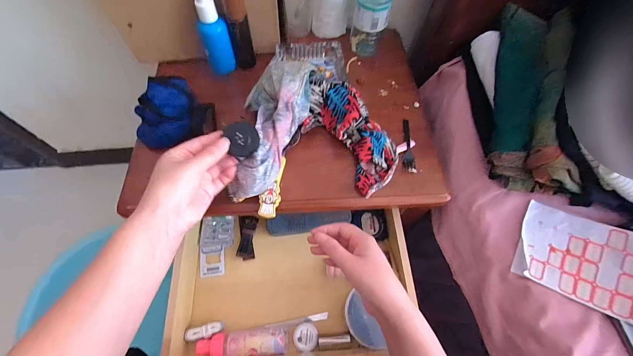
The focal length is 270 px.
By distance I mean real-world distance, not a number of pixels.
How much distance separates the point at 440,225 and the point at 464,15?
0.366 meters

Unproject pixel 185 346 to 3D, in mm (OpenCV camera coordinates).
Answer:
(-207, 267, 434)

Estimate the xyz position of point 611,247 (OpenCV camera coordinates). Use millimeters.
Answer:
(414, 98, 386)

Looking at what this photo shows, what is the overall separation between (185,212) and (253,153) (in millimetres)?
105

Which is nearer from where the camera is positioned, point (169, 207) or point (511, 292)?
point (169, 207)

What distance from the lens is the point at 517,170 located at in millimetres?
413

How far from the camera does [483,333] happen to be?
45.2cm

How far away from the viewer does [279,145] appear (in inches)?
15.27

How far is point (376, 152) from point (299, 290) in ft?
0.909

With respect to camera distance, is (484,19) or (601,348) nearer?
(601,348)

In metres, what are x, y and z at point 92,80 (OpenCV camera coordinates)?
(-0.640, -0.278, 0.783)

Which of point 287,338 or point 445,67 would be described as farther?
point 445,67

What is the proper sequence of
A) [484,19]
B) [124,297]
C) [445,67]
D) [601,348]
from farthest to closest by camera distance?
[445,67] > [484,19] > [601,348] > [124,297]

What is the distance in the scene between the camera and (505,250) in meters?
0.415

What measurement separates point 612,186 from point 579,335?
20.6 cm

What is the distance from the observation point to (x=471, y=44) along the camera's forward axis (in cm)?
48.3

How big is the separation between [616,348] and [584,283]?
0.078 meters

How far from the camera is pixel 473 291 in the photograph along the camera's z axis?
0.459 m

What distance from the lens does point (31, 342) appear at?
0.721ft

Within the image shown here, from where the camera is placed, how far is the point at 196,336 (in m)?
0.429

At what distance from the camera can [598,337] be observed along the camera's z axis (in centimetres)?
35.5

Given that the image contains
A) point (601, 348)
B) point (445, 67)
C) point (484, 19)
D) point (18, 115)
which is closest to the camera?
point (601, 348)

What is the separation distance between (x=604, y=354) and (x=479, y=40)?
485 mm
